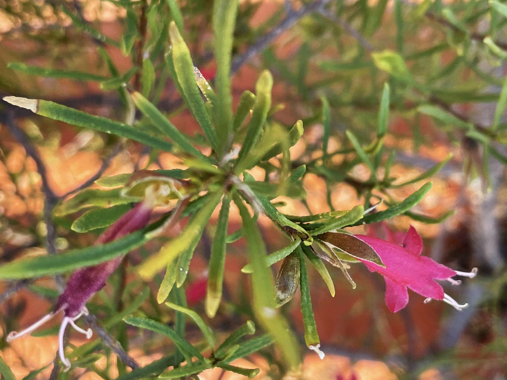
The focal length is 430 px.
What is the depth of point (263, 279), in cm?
5.5
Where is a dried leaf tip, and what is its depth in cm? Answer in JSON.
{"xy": [23, 103], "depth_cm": 5.8}
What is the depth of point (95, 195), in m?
0.064
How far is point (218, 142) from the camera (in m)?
0.064
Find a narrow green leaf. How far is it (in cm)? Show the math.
Pixel: (266, 290)
Edge pixels: (237, 197), (290, 366)
Size in the image = √((290 - 237)² + (366 - 197)²) = 177 px
Physical size ≈ 2.2 cm
Distance from the camera = focal length · physical size / size in the image = 430 · 2.2 / 177 = 5.3 cm
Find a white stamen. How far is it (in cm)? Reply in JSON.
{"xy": [61, 343], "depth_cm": 7.1}
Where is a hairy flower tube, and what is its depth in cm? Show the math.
Pixel: (93, 276)
Edge pixels: (11, 340), (152, 188)
Size in the image = √((152 - 11)² + (340 - 188)²) = 207 px
Physical size ≈ 3.1 cm
Distance from the camera = focal length · physical size / size in the image = 430 · 3.1 / 207 = 6.4 cm
